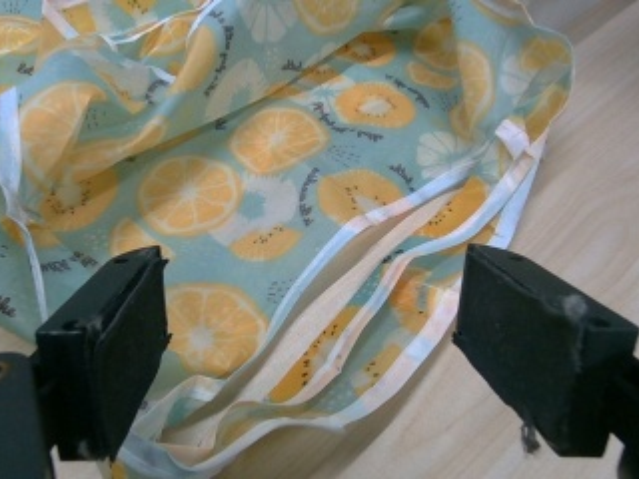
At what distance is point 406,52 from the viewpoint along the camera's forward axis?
28.3cm

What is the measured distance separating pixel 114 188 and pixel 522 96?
0.200 metres

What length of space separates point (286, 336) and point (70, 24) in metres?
0.212

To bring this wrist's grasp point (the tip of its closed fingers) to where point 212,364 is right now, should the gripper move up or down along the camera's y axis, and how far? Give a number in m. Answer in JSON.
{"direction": "down", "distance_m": 0.037}

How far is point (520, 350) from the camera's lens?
8.2 cm

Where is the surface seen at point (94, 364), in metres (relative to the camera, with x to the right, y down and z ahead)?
(-0.034, 0.019, 0.063)

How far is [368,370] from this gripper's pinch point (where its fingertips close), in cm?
5.5

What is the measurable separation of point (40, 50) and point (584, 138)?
0.298 m

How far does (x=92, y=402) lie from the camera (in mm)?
63

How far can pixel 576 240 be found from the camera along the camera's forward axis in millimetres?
204

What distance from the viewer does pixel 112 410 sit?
0.224 ft

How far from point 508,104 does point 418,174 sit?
55 mm

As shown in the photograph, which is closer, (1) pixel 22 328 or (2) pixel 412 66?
(1) pixel 22 328

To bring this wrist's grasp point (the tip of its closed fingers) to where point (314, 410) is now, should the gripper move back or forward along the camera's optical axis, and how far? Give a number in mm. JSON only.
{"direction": "forward", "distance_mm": 22}

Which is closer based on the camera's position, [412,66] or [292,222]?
[292,222]

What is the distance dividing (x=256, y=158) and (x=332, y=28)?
0.313ft

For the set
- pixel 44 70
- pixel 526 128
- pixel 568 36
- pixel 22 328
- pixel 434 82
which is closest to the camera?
pixel 22 328

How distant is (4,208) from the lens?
0.140 metres

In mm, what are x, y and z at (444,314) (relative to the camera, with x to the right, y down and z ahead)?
(45, 27, 163)

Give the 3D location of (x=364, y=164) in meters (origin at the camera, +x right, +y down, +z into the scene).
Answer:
(0.021, -0.037, 0.215)

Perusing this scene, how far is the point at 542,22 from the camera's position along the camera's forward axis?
12.91 inches

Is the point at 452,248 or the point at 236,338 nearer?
the point at 236,338

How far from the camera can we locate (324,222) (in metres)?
0.189

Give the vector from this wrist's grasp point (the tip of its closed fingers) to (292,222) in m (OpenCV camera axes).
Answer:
(-0.011, -0.015, 0.077)

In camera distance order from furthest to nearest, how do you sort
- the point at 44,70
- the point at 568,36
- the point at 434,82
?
the point at 568,36 > the point at 434,82 > the point at 44,70

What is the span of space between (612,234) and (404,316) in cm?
11.4

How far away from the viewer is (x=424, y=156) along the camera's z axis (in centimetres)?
22.6
